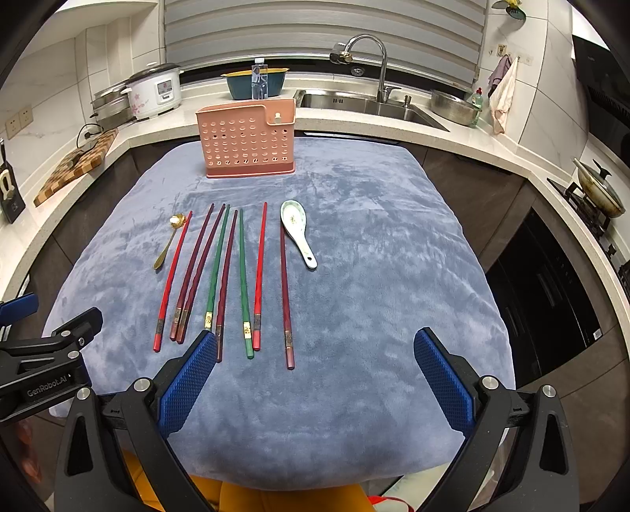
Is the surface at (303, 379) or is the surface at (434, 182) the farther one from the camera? the surface at (434, 182)
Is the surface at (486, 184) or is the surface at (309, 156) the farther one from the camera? the surface at (486, 184)
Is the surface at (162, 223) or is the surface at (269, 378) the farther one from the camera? the surface at (162, 223)
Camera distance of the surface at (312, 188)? around 41.7 cm
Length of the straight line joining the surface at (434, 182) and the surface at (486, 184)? around 23.7 cm
